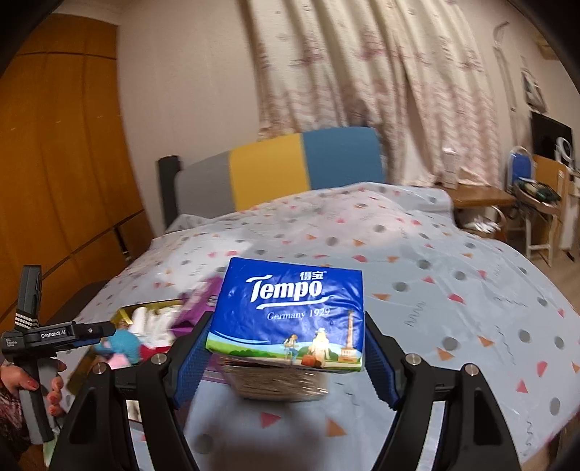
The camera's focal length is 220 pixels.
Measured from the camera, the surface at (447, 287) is 367 mm away.
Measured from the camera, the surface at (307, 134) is 1005 mm away.
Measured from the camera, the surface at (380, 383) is 73 mm away.
